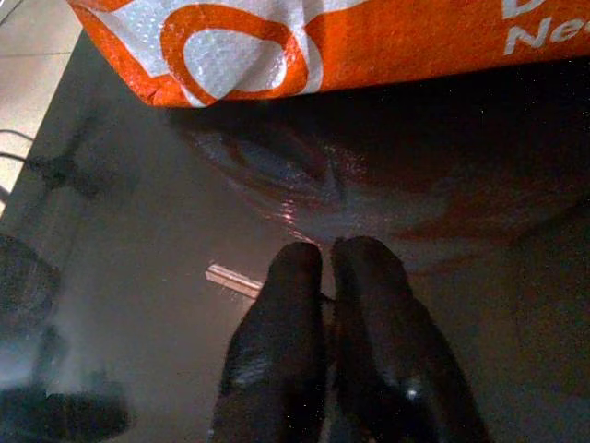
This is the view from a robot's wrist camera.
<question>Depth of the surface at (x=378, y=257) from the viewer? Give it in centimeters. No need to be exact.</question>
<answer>8 centimeters.</answer>
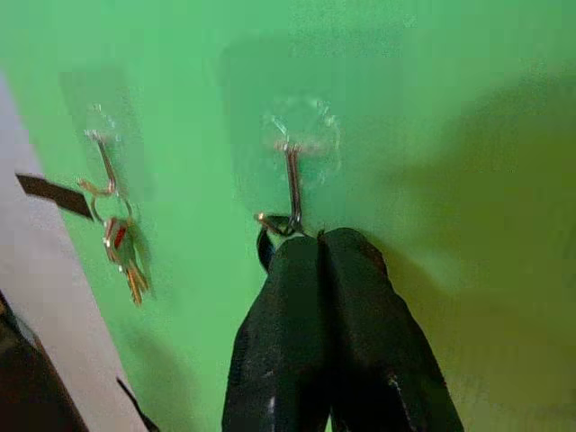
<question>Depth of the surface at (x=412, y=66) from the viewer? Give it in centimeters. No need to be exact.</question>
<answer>8 centimeters.</answer>
